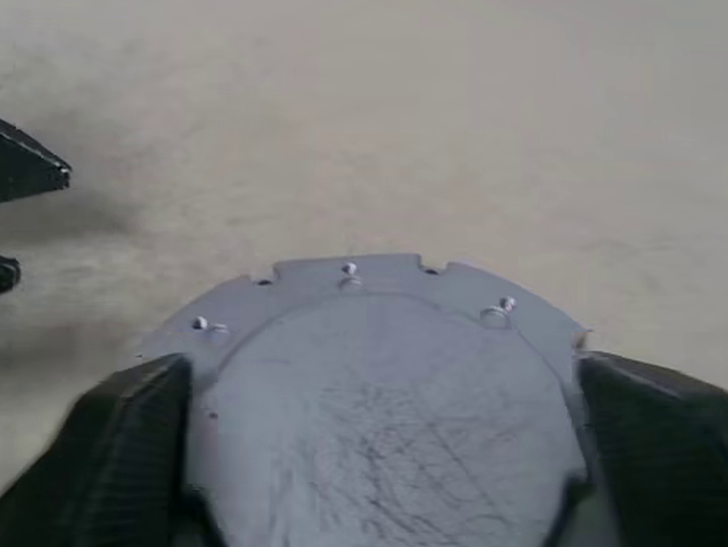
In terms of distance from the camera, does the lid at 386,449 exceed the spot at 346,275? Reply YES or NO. NO
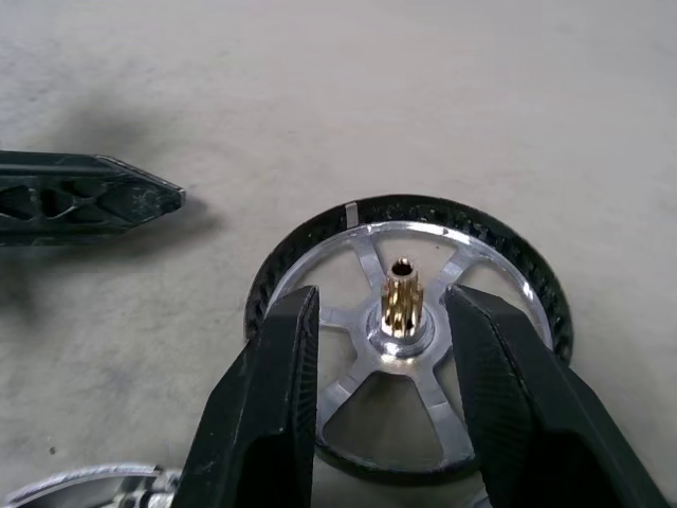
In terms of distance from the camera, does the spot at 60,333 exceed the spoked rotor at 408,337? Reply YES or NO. YES
